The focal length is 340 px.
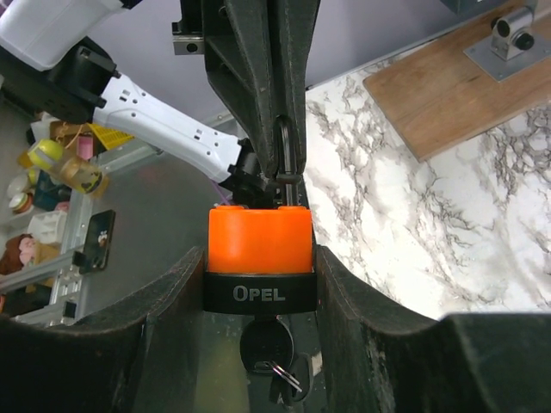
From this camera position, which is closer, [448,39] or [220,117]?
[448,39]

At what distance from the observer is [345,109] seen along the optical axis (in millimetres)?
666

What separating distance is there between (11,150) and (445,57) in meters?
2.79

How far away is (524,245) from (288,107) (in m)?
0.45

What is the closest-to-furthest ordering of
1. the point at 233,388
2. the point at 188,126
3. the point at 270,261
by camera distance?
1. the point at 270,261
2. the point at 188,126
3. the point at 233,388

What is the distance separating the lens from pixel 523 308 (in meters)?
0.42

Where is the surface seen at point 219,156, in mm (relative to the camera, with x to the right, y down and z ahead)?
(-84, -76, 493)

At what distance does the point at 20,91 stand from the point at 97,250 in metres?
0.43

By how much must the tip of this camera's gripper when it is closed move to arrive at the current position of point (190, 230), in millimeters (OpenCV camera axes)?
(-169, 24, 529)

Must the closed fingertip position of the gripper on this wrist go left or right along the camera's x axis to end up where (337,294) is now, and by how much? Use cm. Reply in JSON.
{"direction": "right", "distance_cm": 2.2}

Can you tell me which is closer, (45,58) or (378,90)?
(45,58)

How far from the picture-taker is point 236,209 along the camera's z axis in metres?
0.14

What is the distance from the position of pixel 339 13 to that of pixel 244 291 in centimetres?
66.6

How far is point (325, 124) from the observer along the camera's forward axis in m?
0.67

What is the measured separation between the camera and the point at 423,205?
1.717 feet

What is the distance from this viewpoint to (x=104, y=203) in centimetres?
82.3

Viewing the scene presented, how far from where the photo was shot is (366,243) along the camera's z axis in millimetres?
532

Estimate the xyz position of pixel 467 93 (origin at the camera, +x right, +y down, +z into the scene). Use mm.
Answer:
(320, -194, 563)

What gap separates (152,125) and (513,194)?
0.51 metres

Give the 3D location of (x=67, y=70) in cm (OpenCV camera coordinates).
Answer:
(-24.7, -16.2, 39.2)

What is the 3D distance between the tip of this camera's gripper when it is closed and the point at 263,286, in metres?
0.02

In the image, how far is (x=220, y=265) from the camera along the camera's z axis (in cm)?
11.7

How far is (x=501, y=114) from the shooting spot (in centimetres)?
52.7

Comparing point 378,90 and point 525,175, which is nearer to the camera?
point 525,175

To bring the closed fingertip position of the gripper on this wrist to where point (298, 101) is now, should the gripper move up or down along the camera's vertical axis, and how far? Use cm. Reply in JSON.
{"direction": "up", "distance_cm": 6.7}

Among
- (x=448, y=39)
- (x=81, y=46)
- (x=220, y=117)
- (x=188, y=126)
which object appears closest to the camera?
(x=81, y=46)

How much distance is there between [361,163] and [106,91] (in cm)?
41.0
